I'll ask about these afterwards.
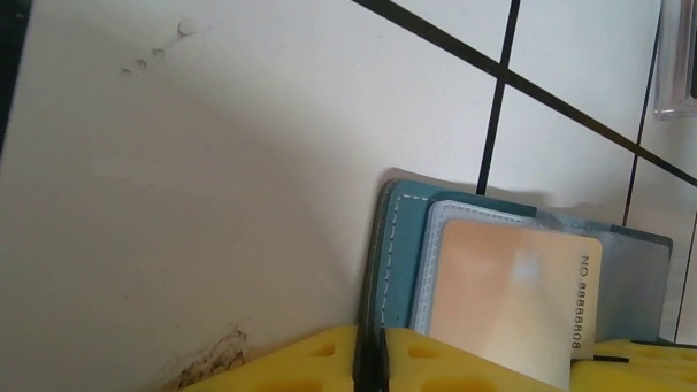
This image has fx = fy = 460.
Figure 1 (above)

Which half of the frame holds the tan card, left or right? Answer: Right
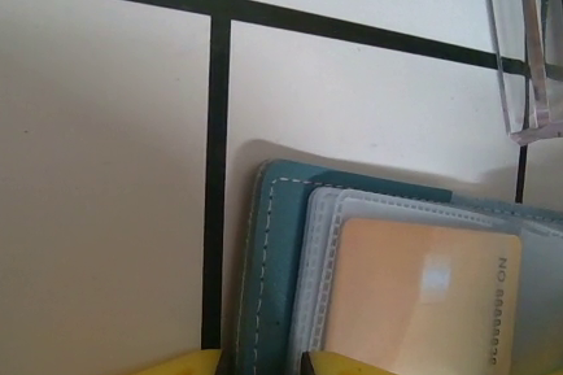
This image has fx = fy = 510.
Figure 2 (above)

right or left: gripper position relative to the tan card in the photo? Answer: Left
